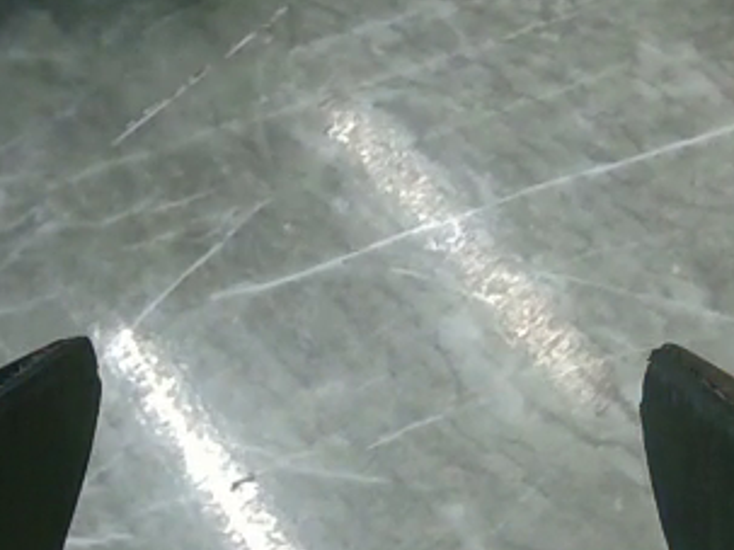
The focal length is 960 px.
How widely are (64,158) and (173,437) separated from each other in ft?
0.489

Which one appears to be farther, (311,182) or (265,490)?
(311,182)

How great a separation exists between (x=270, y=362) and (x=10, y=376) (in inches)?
10.03

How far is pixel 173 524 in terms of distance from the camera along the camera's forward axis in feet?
1.207

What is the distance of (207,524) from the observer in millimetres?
364

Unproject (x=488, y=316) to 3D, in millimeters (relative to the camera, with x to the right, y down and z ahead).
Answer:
(47, 16, 365)

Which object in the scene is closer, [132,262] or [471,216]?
[471,216]

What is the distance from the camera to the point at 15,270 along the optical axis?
16.90 inches

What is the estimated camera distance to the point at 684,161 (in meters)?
0.367

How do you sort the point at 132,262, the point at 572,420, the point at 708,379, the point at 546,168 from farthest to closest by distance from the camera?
1. the point at 132,262
2. the point at 546,168
3. the point at 572,420
4. the point at 708,379

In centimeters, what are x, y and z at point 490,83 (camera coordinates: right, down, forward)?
(5.3, -8.1, 40.1)

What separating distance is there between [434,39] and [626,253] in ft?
0.427

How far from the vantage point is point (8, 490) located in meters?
0.119

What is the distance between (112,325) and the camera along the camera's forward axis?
0.406 m

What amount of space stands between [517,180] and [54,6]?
0.852 feet

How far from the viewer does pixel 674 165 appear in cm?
36.7

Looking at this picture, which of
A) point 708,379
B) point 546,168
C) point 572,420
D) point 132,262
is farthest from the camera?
point 132,262

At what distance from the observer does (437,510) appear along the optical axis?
0.344 metres

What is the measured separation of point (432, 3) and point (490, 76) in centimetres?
4.9

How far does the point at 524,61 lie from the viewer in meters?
0.400

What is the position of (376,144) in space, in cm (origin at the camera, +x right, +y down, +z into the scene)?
(0.4, -5.6, 40.5)

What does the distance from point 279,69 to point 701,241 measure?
20.0cm

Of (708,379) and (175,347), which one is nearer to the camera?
(708,379)
